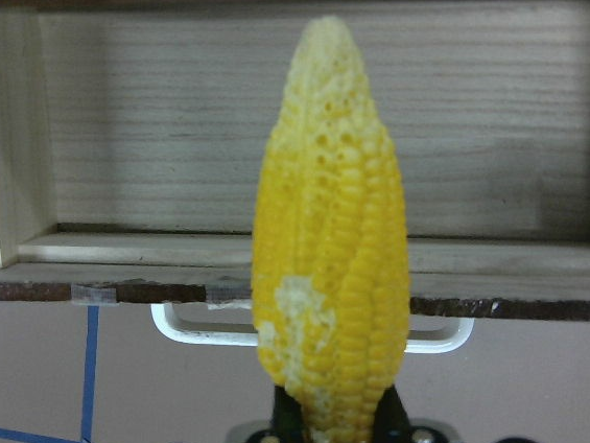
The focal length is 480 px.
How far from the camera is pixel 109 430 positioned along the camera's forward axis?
43.4 centimetres

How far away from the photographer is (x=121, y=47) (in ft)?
0.905

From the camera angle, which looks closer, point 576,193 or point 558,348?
point 576,193

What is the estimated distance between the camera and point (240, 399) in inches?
16.49

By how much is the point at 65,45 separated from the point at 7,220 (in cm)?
10.6

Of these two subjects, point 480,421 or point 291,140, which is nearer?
point 291,140

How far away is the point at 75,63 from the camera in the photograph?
0.279m

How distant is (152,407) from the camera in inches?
16.83

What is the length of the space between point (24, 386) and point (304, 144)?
43.1 cm

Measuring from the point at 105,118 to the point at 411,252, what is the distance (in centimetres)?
18.9

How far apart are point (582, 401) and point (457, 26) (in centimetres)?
31.9

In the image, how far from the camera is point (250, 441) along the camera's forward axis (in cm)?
11.3

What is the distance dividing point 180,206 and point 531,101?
0.673 feet

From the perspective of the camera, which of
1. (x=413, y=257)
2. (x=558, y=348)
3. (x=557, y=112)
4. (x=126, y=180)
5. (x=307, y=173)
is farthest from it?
(x=558, y=348)

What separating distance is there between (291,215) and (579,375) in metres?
0.372

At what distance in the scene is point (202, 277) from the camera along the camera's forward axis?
0.226 metres

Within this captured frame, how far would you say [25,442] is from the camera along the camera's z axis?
0.443 m

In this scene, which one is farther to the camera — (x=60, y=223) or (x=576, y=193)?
(x=60, y=223)

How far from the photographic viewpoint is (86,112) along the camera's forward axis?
28.3 centimetres

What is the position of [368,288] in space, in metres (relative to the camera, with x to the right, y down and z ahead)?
(0.019, 0.017, 0.123)

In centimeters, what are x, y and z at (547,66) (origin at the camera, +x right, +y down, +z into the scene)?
(13.5, -8.3, 26.0)

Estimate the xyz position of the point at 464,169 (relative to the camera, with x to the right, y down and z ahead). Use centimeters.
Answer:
(9.4, -2.9, 27.1)

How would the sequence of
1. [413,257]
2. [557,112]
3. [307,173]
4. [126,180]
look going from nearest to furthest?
[307,173] < [413,257] < [557,112] < [126,180]
